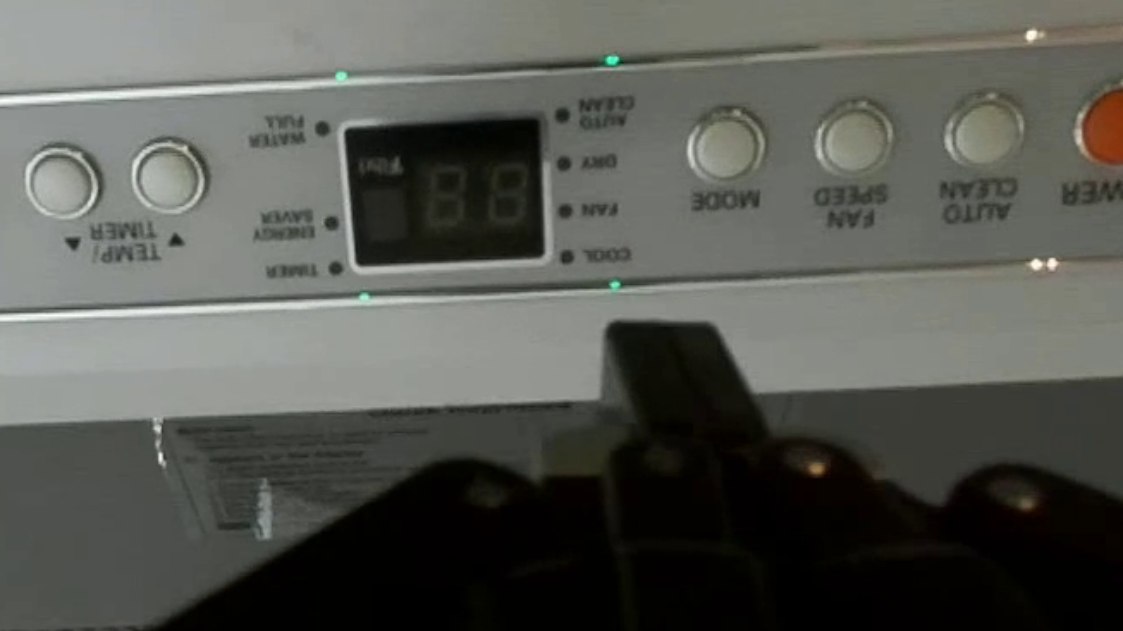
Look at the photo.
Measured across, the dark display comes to 39 millimeters.
